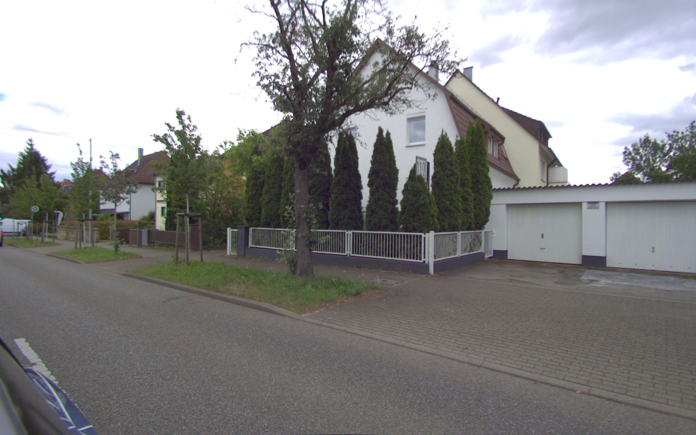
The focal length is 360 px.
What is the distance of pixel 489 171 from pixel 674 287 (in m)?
5.72

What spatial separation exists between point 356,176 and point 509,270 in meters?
5.35

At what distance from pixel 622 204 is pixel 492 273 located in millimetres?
5371

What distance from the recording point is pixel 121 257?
15987mm

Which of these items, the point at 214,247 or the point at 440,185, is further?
the point at 214,247

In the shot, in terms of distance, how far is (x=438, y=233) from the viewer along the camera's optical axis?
9.85 m

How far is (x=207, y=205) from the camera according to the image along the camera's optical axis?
1901 centimetres

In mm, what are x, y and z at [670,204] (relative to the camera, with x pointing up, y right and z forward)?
(328, 9880, 10912)

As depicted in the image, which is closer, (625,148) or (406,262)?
(406,262)

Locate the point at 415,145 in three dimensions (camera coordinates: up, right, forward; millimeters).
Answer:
(3243, 3410, 16943)

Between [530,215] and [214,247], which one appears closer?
[530,215]

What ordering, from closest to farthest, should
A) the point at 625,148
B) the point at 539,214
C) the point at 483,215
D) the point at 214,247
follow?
the point at 483,215, the point at 539,214, the point at 214,247, the point at 625,148

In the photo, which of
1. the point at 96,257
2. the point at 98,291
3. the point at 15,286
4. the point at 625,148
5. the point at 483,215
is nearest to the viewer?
the point at 98,291

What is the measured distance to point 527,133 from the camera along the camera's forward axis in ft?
75.4

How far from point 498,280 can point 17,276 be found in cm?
1411

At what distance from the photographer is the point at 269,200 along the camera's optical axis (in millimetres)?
13749

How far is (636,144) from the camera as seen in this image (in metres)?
40.2

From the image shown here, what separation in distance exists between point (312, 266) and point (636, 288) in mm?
7291

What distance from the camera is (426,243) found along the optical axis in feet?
31.2

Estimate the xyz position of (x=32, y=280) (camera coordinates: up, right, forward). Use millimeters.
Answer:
(-1778, -8909, 10386)

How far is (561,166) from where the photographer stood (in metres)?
29.4

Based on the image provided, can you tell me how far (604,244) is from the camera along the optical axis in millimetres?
11728

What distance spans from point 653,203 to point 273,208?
12469mm
